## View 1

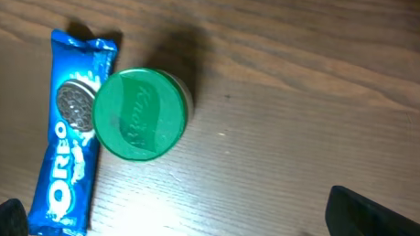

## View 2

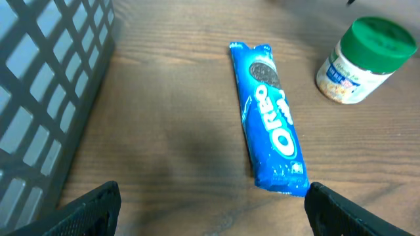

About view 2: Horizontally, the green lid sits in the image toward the right.
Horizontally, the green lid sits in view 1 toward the left.
